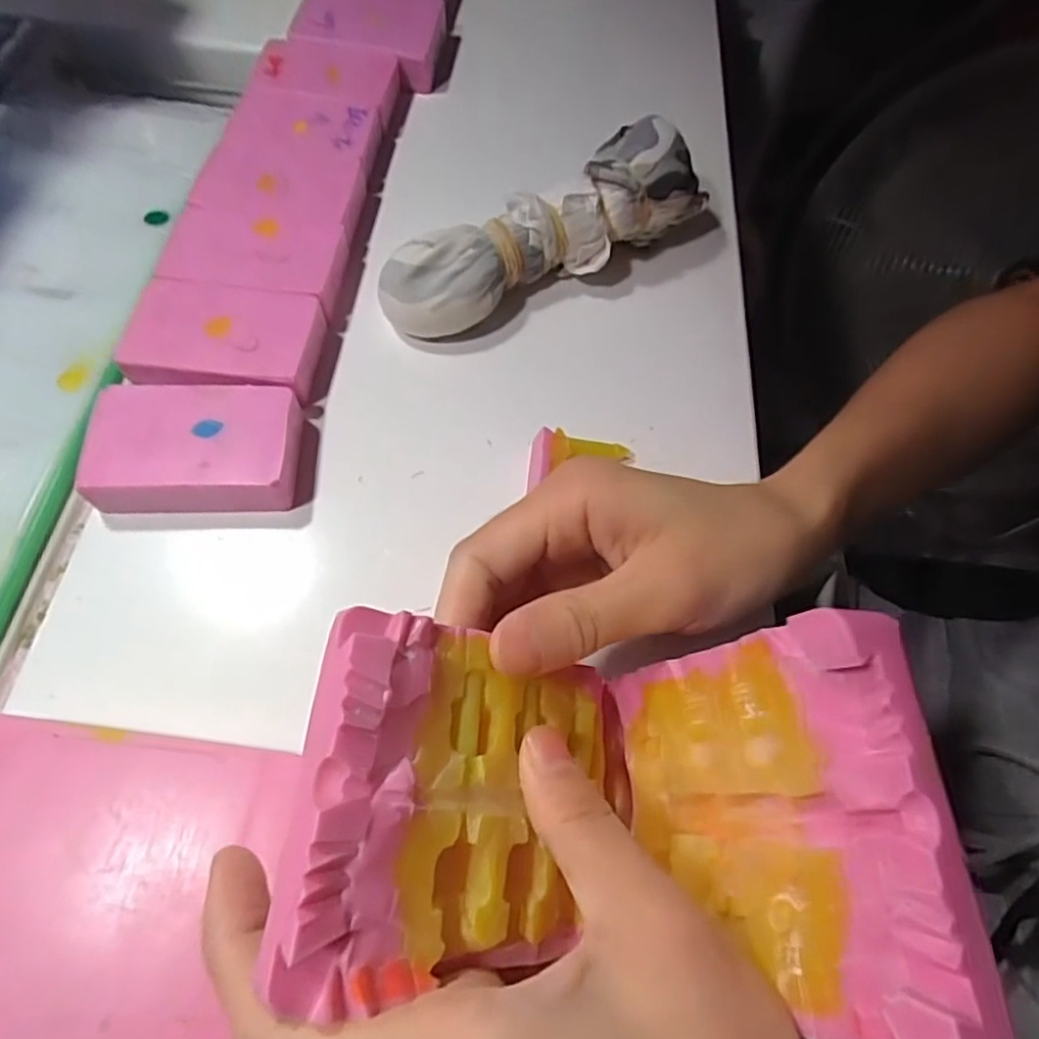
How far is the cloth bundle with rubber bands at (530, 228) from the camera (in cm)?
28.7
